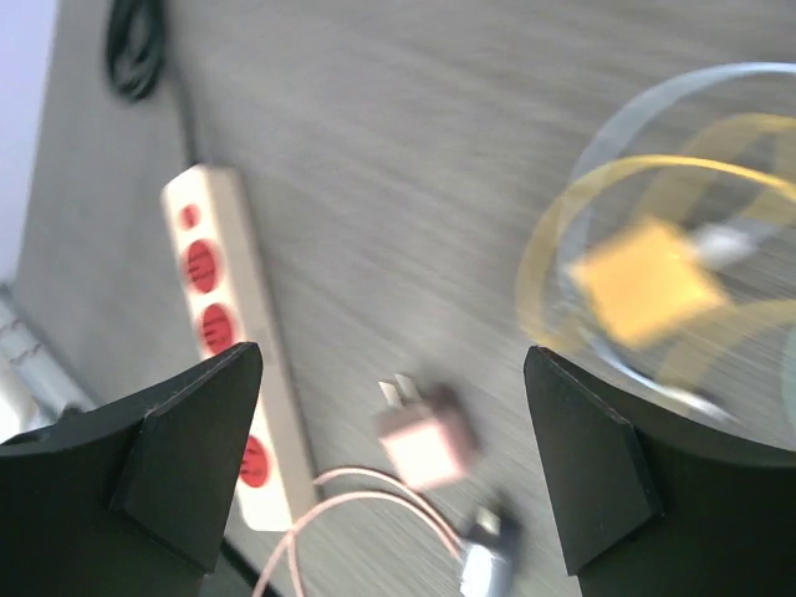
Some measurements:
Please say distance from gripper finger tip until the yellow plug at 644,282. Report lengths in metres. Reply in plain English.
Right now, the yellow plug at 644,282 is 0.120 metres from the gripper tips.

